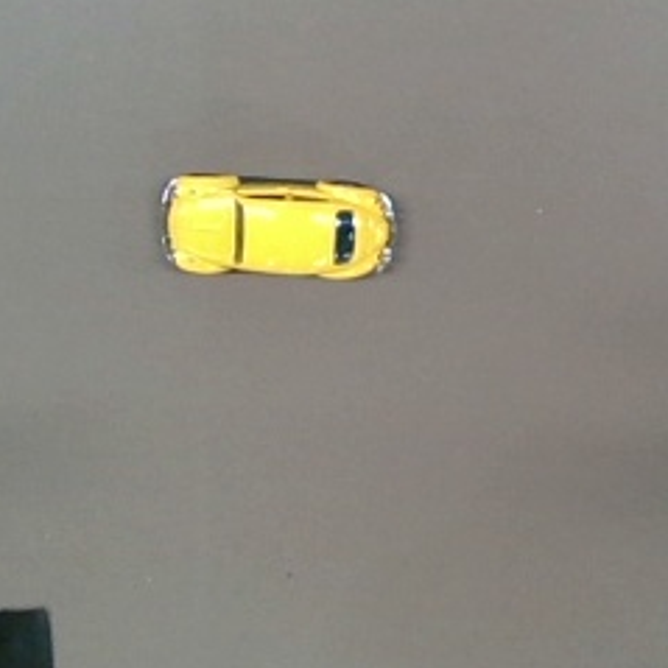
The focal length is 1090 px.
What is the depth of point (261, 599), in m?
0.57
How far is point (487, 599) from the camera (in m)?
0.58
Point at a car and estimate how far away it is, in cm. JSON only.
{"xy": [272, 227], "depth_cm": 50.6}
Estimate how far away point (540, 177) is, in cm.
53.9
